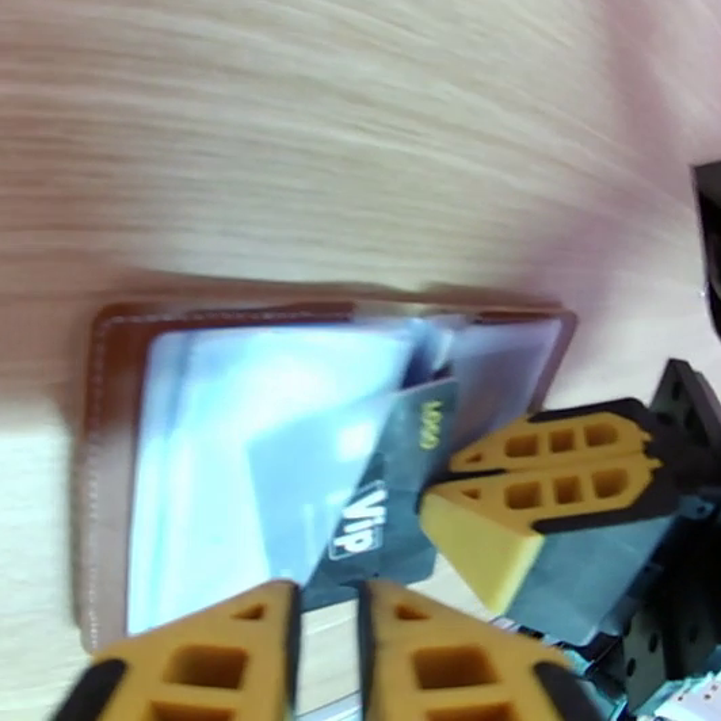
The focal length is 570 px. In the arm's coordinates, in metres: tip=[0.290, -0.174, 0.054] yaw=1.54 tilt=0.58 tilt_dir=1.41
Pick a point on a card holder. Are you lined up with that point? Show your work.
Card holder: pixel (312, 367)
Going straight down, the gripper lands at: (225, 461)
Error right in the image ~ 0.023 m
Error up in the image ~ 0.016 m
Image right, in the arm's axes = (cos(yaw), sin(yaw)) = (cos(1.54), sin(1.54)) = (0.031, 1.000)
Image up, in the arm's axes = (-sin(yaw), cos(yaw)) = (-1.000, 0.031)
Move = error right * image right + error up * image up = 0.023 * (0.031, 1.000) + 0.016 * (-1.000, 0.031) = (-0.015, 0.023) m
New position = tip + move = (0.290, -0.174) + (-0.015, 0.023) = (0.275, -0.151) m
Distance to move = sqrt((-0.015)**2 + 0.023**2) = 0.027 m
Lined up (within 0.02 m)? 0.027 >= 0.02, so no
